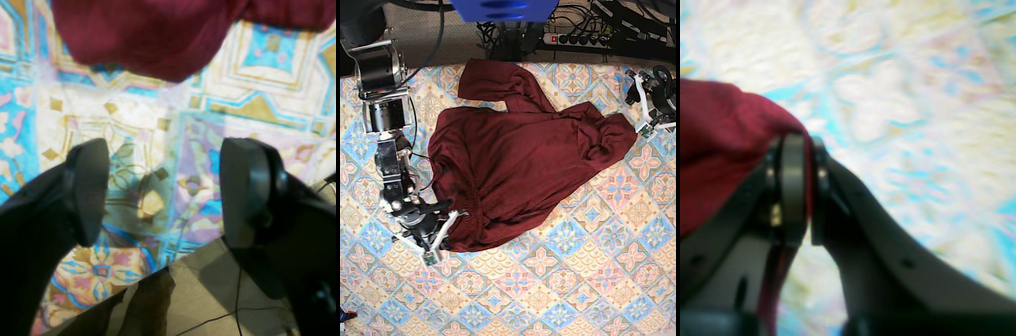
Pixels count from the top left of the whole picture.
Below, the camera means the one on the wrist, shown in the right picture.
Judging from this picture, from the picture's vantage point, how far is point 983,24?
0.992ft

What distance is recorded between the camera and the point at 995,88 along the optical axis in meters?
0.285

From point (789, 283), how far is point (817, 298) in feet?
0.079

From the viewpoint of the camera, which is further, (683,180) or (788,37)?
(788,37)

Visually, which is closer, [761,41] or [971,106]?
[761,41]

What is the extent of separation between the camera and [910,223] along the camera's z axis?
225mm

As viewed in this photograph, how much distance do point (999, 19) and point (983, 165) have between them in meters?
0.172

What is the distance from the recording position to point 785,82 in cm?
22.1

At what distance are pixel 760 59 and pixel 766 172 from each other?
6.75 inches

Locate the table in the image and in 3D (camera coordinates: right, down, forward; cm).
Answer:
(946, 117), at (8.9, -4.8, 26.1)

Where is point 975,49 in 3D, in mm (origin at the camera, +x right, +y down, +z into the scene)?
(127, -122, 290)

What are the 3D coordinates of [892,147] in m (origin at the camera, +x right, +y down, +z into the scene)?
(0.038, -0.018, 0.237)

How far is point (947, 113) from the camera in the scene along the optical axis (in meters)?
0.262

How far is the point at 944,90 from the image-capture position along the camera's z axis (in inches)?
10.52

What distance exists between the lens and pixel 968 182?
0.250m

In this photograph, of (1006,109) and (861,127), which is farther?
(1006,109)

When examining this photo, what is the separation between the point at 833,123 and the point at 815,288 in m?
0.136

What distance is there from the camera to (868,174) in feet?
0.736
